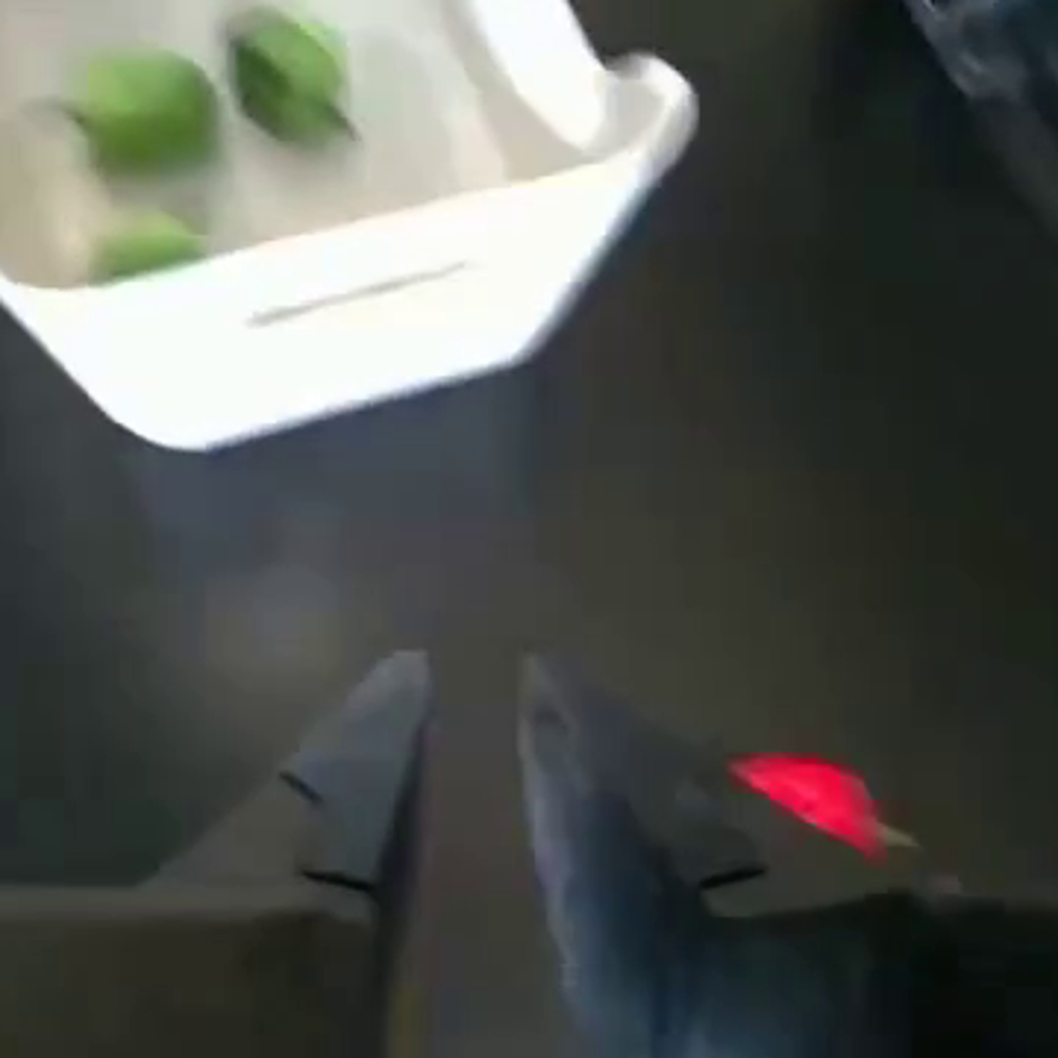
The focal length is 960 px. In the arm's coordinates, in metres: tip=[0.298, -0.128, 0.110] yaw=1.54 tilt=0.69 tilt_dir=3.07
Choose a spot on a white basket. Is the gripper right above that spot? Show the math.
White basket: pixel (409, 245)
Spot straight below the gripper: (430, 792)
Error right in the image ≈ -0.008 m
Error up in the image ≈ 0.091 m
Image right, in the arm's axes = (cos(yaw), sin(yaw)) = (cos(1.54), sin(1.54)) = (0.031, 1.000)
Image up, in the arm's axes = (-sin(yaw), cos(yaw)) = (-1.000, 0.031)
Move = error right · image right + error up · image up = -0.008 · (0.031, 1.000) + 0.091 · (-1.000, 0.031) = (-0.091, -0.005) m
Goal = tip + move = (0.298, -0.128) + (-0.091, -0.005) = (0.207, -0.133) m
Length of the move = √((-0.091)² + (-0.005)²) = 0.091 m
Lined up (within 0.02 m)? 0.091 ≥ 0.02, so no
